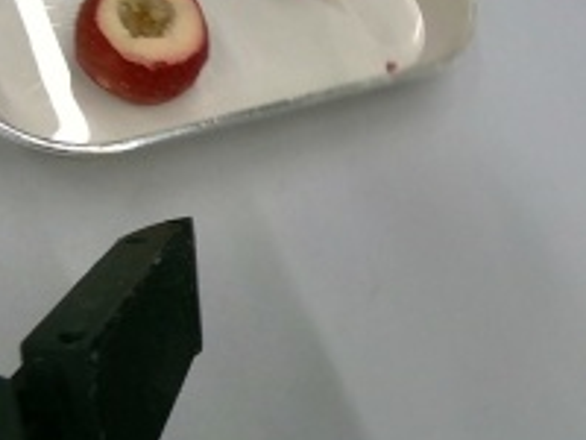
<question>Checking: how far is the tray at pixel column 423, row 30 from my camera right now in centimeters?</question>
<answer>20.5 cm</answer>
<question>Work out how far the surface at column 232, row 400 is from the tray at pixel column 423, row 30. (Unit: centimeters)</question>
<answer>13.0 cm</answer>
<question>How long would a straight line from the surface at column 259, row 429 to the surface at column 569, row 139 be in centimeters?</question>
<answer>14.9 cm</answer>
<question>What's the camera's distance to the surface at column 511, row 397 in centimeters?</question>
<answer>17.6 cm</answer>
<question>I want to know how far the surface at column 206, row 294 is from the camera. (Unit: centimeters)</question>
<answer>15.6 cm</answer>
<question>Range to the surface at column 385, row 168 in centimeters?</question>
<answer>18.6 cm</answer>
